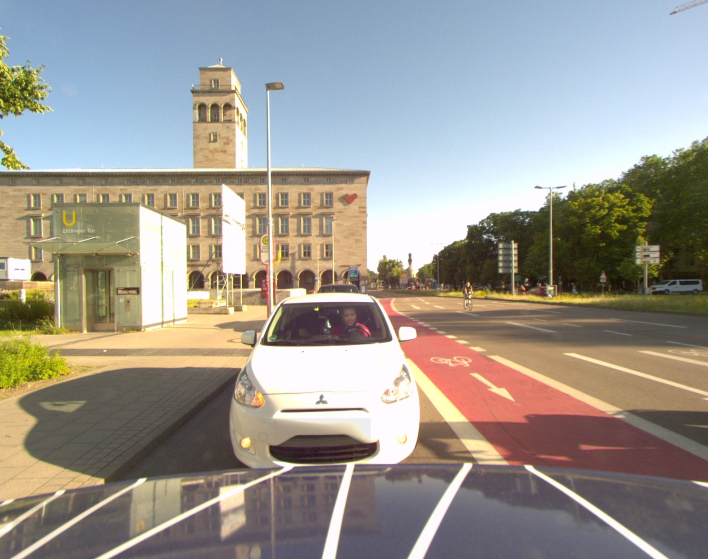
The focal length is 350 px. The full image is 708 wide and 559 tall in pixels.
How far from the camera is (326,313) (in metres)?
4.16

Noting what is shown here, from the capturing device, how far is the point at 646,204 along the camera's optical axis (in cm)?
5043

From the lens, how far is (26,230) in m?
54.8

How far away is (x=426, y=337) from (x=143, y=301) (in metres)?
9.36

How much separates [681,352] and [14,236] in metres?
77.6

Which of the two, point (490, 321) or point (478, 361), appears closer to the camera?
point (478, 361)

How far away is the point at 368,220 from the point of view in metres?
56.4

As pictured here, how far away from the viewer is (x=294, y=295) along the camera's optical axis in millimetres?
29845

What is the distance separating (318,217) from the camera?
5621 centimetres

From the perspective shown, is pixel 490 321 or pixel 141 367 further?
pixel 490 321

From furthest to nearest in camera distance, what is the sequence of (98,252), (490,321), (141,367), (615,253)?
(615,253)
(490,321)
(98,252)
(141,367)

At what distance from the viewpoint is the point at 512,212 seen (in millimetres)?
73970

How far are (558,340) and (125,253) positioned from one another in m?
13.1

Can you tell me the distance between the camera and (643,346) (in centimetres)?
843

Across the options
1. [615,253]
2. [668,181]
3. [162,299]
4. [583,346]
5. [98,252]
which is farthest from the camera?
[668,181]

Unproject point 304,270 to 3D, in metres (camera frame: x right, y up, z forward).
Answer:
(-8.53, 1.43, 59.33)

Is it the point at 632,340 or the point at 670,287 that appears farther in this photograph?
the point at 670,287

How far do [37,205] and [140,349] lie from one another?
6848cm

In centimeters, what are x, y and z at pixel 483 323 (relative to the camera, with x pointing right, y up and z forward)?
(519, -179, 1398)

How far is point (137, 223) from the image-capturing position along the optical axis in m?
11.3

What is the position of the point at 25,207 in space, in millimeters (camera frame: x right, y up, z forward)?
(-52072, 11346, 54890)

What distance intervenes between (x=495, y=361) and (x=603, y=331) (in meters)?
6.16

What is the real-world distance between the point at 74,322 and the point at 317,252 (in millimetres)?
45421
